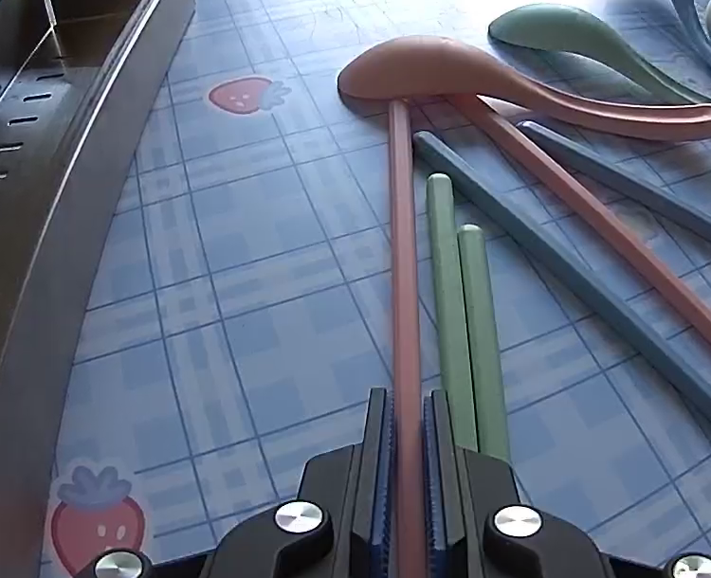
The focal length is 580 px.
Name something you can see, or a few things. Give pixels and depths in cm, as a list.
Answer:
- pink chopstick [410,310]: 15.0 cm

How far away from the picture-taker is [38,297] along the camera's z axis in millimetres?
116

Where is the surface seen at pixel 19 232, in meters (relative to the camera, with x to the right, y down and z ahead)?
(-0.110, -0.017, 0.168)

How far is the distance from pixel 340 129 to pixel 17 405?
137mm

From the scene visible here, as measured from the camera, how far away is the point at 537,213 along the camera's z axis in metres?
0.172

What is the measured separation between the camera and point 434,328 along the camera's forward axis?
149mm

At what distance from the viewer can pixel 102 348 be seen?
0.145m

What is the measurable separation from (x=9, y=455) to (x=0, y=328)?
2.5 cm

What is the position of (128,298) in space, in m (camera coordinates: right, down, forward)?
(-0.063, 0.003, 0.154)

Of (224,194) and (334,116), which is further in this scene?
(334,116)

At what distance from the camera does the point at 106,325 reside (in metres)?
0.149

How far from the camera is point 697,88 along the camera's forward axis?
0.221 meters

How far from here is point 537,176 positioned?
0.180 meters

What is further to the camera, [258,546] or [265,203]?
[265,203]

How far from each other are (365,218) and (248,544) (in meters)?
0.112

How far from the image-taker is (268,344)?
14.6cm

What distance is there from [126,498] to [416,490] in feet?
0.216

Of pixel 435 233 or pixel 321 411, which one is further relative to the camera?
pixel 435 233
